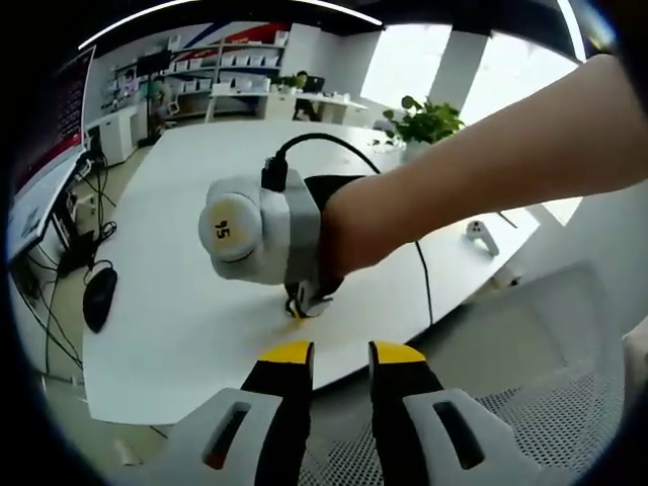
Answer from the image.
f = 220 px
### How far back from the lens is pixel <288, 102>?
93.9 inches

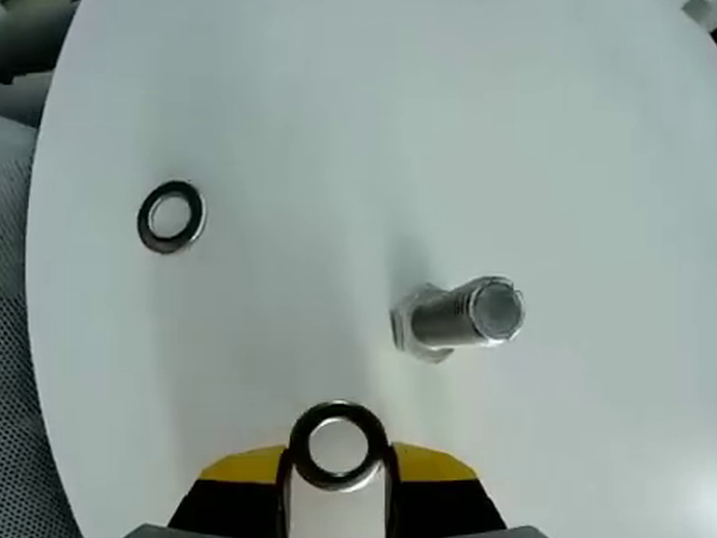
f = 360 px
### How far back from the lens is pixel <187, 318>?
5.7 inches

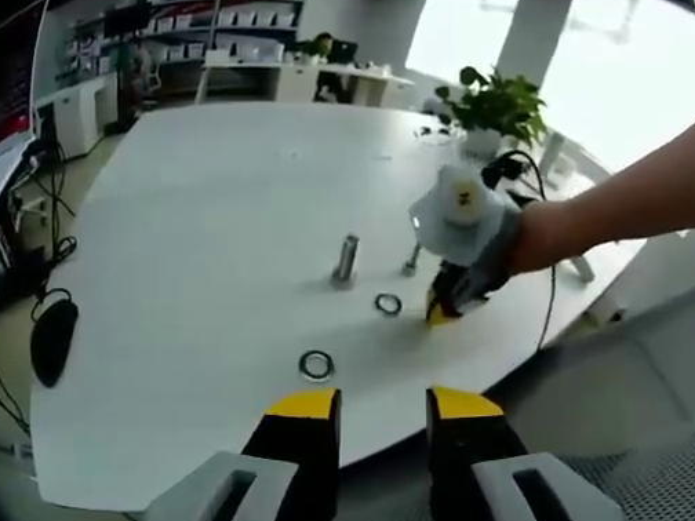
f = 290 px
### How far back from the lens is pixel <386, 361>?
11.7 inches

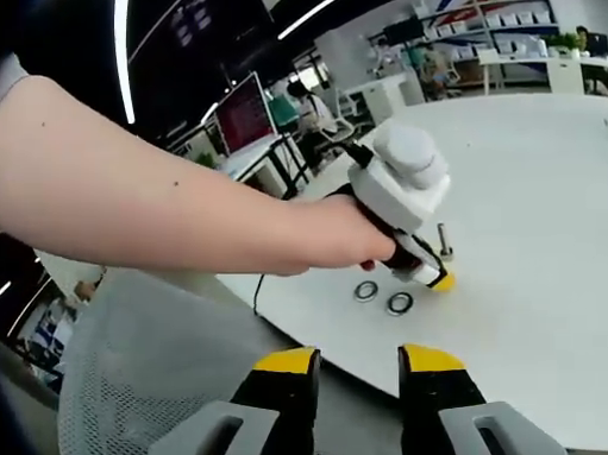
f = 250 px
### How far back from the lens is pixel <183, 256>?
5.9 inches

